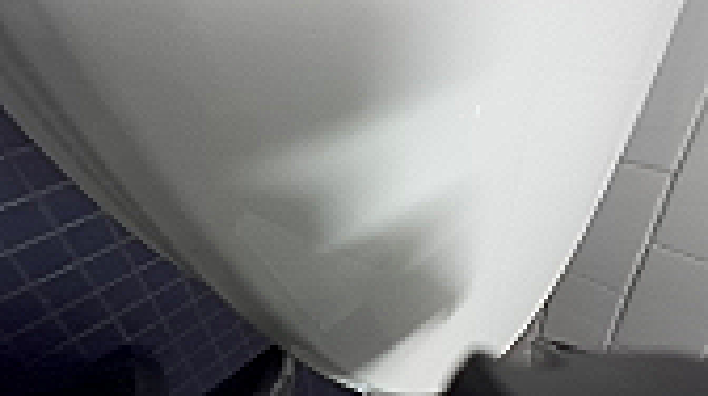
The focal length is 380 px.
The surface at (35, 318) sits 18.0 inches from the camera.
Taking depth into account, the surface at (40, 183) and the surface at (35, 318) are 6.7 inches apart.
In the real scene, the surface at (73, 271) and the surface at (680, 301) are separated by 27.0 inches, point to point.
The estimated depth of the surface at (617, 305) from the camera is 16.8 inches.
